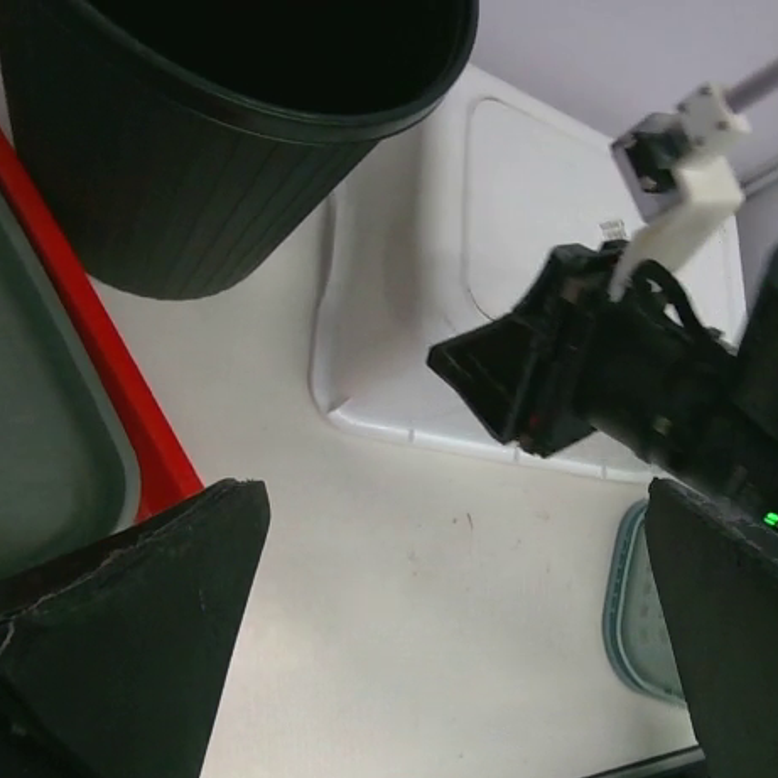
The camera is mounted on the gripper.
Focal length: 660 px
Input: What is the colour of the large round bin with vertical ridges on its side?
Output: The ridged bin is black.
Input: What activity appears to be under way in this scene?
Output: Robotic manipulation among containers
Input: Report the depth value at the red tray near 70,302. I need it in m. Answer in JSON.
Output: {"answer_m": 0.393}
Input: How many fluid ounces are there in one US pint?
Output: 16 fluid ounces
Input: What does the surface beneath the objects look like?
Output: The objects rest on a pale, off-white flat surface with a few small marks on it.
